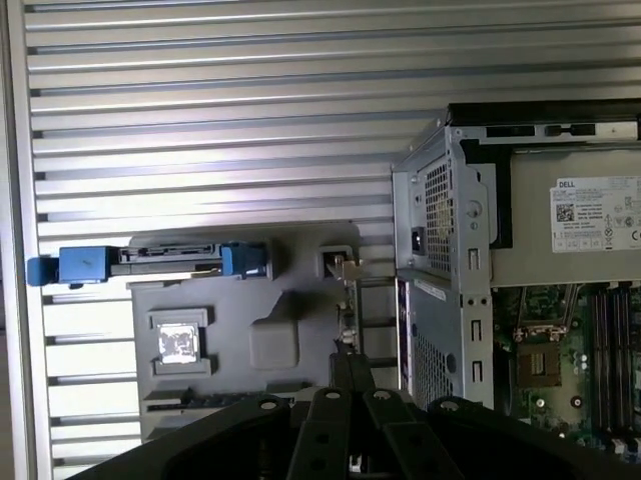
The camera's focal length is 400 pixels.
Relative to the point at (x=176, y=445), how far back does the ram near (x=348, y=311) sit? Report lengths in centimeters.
Roughly 22.7cm.
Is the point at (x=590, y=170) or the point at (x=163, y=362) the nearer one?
The closer one is the point at (x=590, y=170).
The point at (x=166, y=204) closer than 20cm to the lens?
Nope.
